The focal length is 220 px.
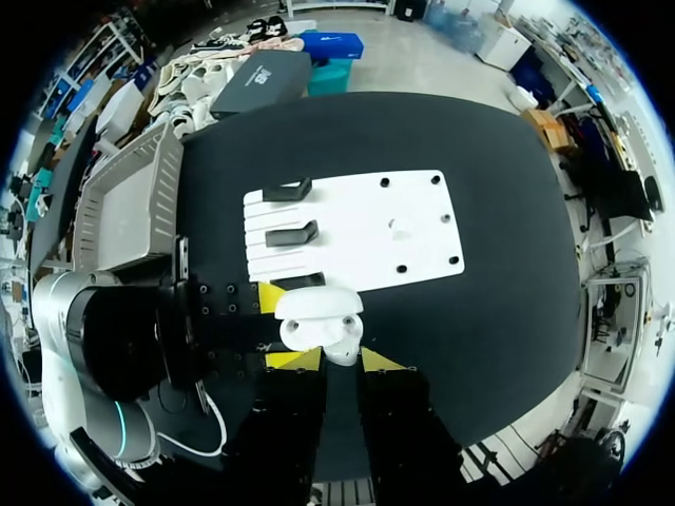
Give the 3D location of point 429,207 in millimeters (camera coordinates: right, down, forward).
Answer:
(125, -82, 293)

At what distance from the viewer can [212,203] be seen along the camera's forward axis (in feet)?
0.974

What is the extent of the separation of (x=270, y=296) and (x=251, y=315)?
0.067ft

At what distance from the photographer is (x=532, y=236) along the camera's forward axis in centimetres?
30.3

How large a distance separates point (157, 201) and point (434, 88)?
1.850 metres

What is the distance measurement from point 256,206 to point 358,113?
0.228 meters

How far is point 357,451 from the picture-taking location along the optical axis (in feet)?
0.890

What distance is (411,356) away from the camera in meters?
0.286

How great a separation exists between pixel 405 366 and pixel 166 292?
0.976 feet

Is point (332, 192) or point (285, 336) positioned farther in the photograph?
point (332, 192)

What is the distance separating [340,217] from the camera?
289 millimetres

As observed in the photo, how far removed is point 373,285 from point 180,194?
35.4 centimetres

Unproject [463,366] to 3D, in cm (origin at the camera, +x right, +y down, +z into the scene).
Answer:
(19.1, 16.0, 28.6)

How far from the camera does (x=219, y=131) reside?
308mm

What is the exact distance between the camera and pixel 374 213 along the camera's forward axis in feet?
0.953

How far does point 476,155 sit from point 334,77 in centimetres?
94.0

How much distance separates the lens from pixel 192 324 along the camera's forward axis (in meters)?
0.128

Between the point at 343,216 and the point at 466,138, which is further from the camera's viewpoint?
the point at 466,138

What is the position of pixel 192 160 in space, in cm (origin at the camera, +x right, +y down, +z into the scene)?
(-27.1, -18.8, 30.3)

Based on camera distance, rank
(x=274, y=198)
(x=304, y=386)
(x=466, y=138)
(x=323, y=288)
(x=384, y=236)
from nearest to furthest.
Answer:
(x=304, y=386) → (x=323, y=288) → (x=274, y=198) → (x=384, y=236) → (x=466, y=138)

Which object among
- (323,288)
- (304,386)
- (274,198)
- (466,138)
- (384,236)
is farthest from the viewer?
(466,138)

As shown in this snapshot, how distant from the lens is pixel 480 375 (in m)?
0.285

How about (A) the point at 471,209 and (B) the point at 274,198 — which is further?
(A) the point at 471,209
